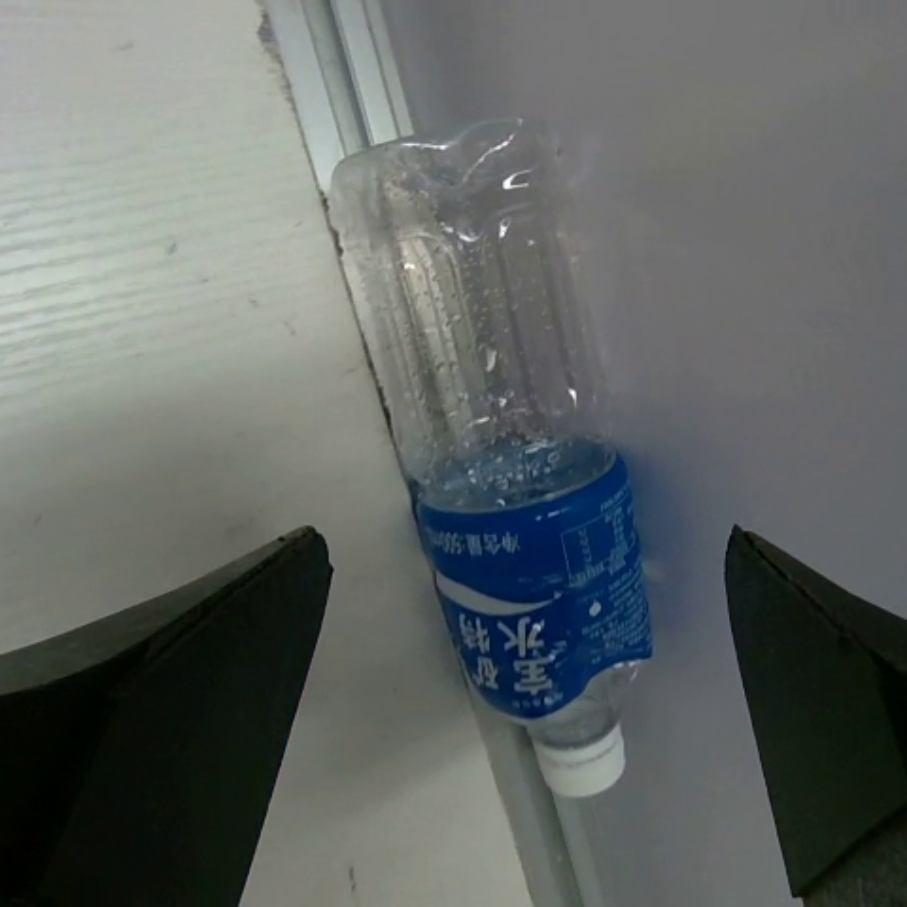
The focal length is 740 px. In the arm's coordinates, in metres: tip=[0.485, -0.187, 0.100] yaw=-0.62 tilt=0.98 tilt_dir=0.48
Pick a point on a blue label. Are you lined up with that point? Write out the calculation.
Blue label: pixel (541, 581)
Going straight down, the gripper lands at: (374, 506)
Gap right in the picture ~ 0.033 m
Gap up in the picture ~ -0.019 m
Picture right, in the arm's axes = (cos(yaw), sin(yaw)) = (cos(-0.62), sin(-0.62)) = (0.814, -0.581)
Picture up, in the arm's axes = (-sin(yaw), cos(yaw)) = (0.581, 0.814)
Move = gap right * picture right + gap up * picture up = 0.033 * (0.814, -0.581) + (-0.019) * (0.581, 0.814) = (0.016, -0.035) m
New position = tip + move = (0.485, -0.187) + (0.016, -0.035) = (0.501, -0.222) m
Distance to move = sqrt(0.016**2 + (-0.035)**2) = 0.038 m
Lined up (within 0.02 m)? 0.038 >= 0.02, so no
